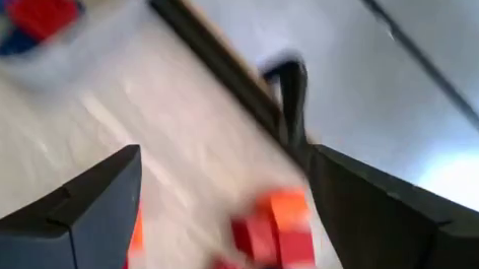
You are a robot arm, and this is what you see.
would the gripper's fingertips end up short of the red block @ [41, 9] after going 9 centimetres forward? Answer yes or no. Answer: yes
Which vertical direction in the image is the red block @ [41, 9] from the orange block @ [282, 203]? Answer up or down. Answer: up
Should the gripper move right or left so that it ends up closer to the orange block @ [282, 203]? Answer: right
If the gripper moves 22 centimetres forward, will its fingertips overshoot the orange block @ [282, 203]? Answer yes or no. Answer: yes
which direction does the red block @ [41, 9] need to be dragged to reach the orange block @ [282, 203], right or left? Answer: right
